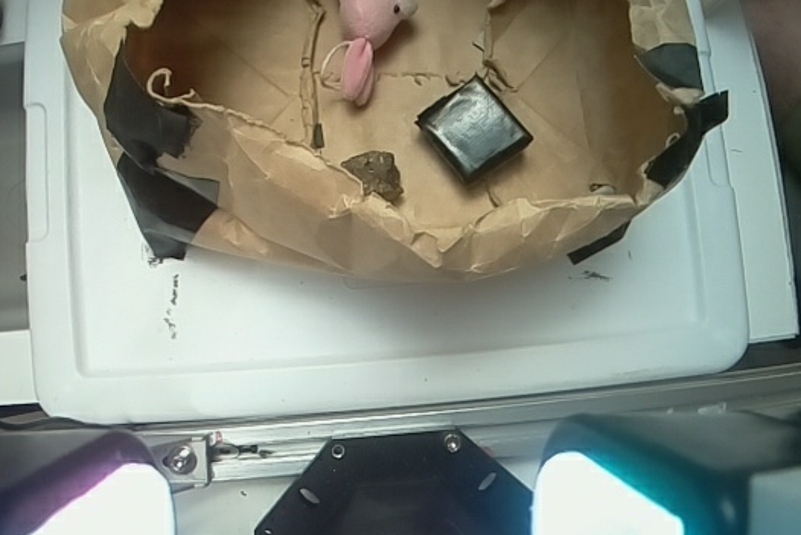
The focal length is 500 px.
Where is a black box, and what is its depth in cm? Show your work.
Pixel: (475, 128)
Edges: (446, 96), (500, 163)
Span in pixels = sqrt((500 - 446)**2 + (163 - 96)**2) = 86 px
Real span ~ 4.7 cm
Depth = focal length * real span / span in pixels = 500 * 4.7 / 86 = 27.3 cm
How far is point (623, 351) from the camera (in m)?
0.28
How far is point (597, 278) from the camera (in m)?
0.28
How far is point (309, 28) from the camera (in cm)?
29.3
